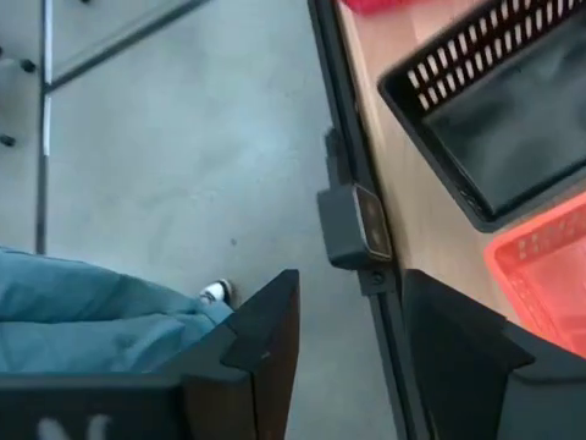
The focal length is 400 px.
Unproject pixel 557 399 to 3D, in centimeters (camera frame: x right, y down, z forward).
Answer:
(3.3, 2.2, 4.7)

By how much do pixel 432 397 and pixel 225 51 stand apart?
5.341 feet

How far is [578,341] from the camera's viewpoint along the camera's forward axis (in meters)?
0.21

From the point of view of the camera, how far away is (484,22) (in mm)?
222

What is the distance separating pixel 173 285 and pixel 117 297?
1.456ft

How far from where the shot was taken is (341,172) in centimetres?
24.9

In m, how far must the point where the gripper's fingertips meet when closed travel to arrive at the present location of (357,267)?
0.13

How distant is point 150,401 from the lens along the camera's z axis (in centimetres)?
3.5

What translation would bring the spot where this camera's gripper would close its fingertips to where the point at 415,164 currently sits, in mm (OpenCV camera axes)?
(69, -58, 163)

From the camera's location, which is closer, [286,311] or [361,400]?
[286,311]

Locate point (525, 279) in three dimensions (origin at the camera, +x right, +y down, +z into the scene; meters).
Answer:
(0.137, 0.035, 0.223)

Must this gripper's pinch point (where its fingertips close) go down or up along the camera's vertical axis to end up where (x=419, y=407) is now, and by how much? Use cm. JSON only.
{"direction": "down", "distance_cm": 9.6}

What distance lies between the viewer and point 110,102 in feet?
5.98

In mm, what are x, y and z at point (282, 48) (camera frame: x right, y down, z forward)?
(-34, -606, 1399)

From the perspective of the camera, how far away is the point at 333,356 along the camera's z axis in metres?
1.08

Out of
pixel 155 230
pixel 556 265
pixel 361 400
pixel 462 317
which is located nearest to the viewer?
pixel 462 317

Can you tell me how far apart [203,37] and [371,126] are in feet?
5.03

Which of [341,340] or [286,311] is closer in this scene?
[286,311]

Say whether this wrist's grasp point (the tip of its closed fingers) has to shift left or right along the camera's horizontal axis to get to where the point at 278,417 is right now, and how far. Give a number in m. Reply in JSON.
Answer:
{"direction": "left", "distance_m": 0.020}

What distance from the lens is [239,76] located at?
4.813 ft

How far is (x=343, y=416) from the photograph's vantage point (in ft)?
3.40

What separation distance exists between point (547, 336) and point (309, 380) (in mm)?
995

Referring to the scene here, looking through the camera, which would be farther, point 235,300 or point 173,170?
point 173,170

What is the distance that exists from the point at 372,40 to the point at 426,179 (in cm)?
12.3

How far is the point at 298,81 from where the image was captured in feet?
4.37

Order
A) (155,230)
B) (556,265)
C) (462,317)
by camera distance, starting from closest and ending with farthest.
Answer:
(462,317) → (556,265) → (155,230)

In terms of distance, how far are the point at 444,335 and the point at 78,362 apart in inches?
32.80
